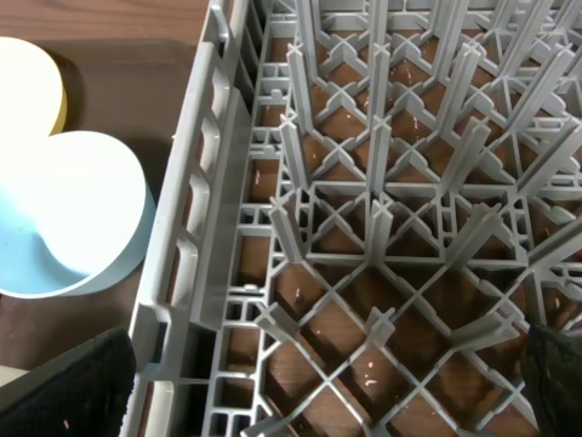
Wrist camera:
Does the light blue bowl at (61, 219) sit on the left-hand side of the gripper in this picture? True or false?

true

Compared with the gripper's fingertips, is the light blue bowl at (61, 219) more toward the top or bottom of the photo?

top

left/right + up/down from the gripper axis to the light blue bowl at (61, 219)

19.7 cm left, 5.3 cm down

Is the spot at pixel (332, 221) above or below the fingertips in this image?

above

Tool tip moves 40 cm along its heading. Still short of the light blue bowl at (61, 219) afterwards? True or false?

false

